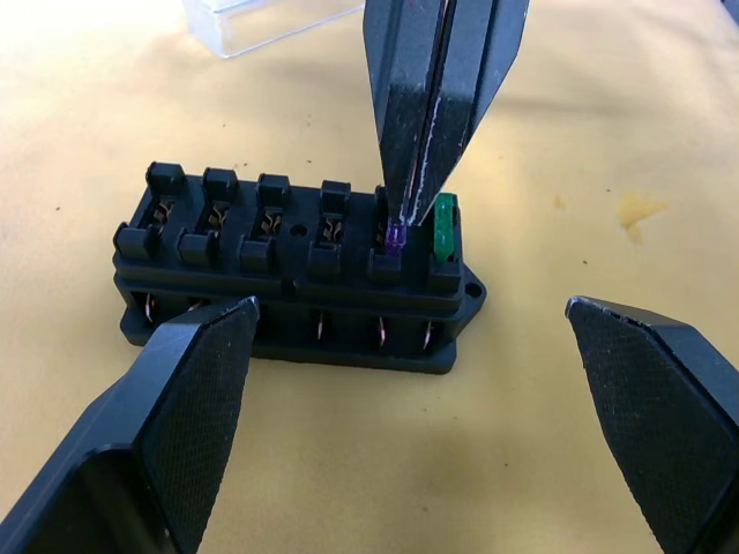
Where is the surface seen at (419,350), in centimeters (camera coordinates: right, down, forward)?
(1.4, 2.1, 12.7)

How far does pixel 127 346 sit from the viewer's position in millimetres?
133

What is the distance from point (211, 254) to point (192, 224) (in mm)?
14

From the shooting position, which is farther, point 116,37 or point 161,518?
point 116,37

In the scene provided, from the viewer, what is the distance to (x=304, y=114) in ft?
0.643

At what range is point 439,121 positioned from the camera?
8.9 centimetres

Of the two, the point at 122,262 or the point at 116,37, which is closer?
the point at 122,262

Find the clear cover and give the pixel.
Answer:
[273,17]

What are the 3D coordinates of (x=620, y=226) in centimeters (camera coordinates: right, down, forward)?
(9.4, -1.9, 17.0)

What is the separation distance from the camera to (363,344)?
12.8 centimetres

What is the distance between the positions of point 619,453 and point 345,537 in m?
0.064

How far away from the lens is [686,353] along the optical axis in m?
0.068

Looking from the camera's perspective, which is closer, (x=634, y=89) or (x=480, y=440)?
(x=480, y=440)

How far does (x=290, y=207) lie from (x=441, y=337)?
56 millimetres

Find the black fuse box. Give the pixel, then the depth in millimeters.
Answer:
(300, 271), 116 millimeters

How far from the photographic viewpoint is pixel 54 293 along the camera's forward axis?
140mm

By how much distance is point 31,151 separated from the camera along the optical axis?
0.576 feet

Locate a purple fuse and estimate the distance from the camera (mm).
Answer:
[395, 241], 117 mm

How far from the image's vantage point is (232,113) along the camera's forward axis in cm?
19.4

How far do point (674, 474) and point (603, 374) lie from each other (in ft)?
0.079

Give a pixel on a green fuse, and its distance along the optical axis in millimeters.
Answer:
(445, 225), 120 millimeters
